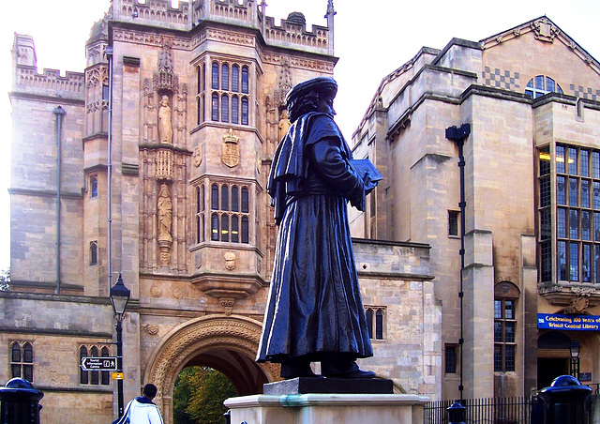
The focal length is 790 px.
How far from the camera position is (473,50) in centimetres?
3042

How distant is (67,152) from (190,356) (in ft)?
36.8

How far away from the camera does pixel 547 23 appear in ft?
104

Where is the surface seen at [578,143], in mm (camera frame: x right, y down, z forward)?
(10126, -2468, 28734)

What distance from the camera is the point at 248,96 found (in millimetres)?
27844

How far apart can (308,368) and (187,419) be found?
53.2 meters

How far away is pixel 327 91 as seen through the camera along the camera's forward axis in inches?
292

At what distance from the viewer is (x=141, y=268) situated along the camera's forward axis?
26.2 m

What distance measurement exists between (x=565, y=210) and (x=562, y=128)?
3.02m

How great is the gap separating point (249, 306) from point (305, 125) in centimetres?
2051

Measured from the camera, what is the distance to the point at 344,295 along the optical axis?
267 inches

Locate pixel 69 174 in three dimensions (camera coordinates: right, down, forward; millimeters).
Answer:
(-9460, -1522, 32531)

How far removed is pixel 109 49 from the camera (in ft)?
93.1

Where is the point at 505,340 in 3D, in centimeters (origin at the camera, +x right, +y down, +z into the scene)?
(711, 442, 2736)

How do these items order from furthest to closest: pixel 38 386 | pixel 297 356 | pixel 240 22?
1. pixel 240 22
2. pixel 38 386
3. pixel 297 356

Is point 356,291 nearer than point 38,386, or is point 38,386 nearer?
point 356,291

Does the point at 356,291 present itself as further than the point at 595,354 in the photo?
No

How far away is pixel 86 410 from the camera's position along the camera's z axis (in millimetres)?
24391

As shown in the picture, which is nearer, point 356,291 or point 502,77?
point 356,291

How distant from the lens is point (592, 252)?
28203mm

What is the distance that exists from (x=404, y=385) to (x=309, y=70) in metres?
12.0

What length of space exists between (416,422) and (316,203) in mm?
2090

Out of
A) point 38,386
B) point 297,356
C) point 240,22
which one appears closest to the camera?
point 297,356
